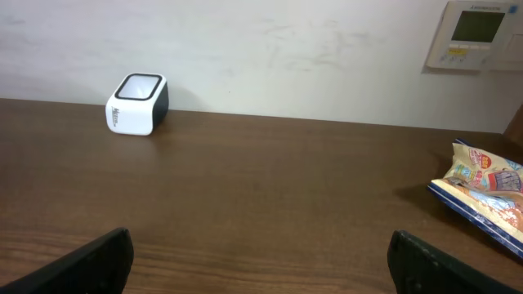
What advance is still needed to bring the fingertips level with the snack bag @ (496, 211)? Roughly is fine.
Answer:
The forward distance from the fingertips along the gripper's pointing direction to the snack bag @ (496, 211) is 18 cm.
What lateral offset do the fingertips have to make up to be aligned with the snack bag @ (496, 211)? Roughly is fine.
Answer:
To line the gripper up with the snack bag @ (496, 211), it needs to move 27 cm to the right.
